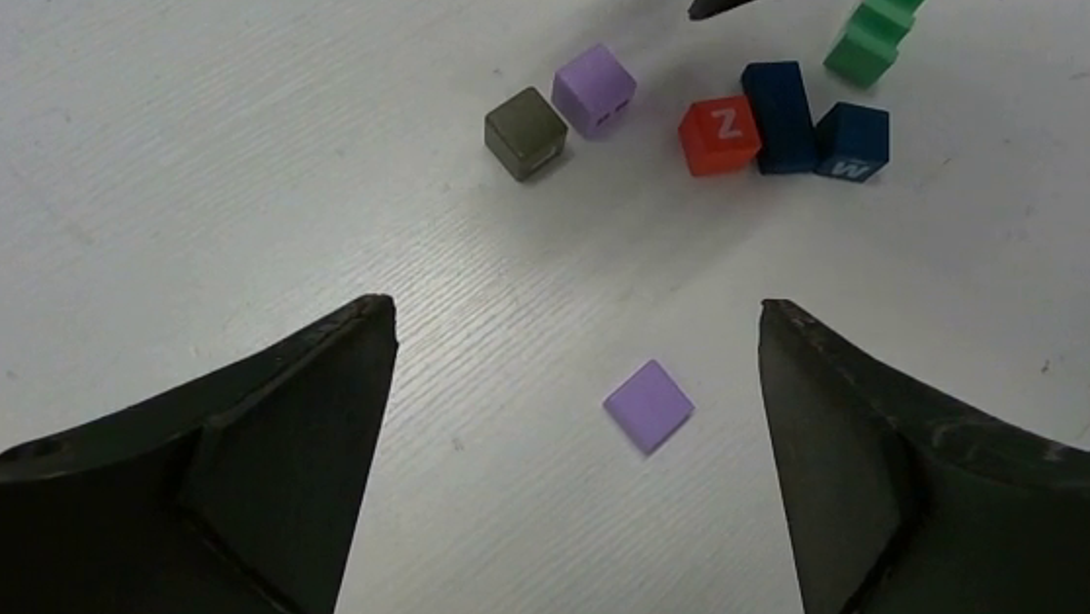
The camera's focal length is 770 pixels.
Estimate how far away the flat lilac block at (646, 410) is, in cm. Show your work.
Physical size ≈ 3.3 cm
Edges: (622, 431), (677, 383)
Size in pixels = √((677 - 622)² + (431 - 383)²) = 73 px
Distance from the camera = focal length · physical size / size in pixels = 770 · 3.3 / 73 = 34.8 cm
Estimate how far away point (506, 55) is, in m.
0.41
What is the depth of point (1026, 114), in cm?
44.4
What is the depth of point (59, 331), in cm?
33.3
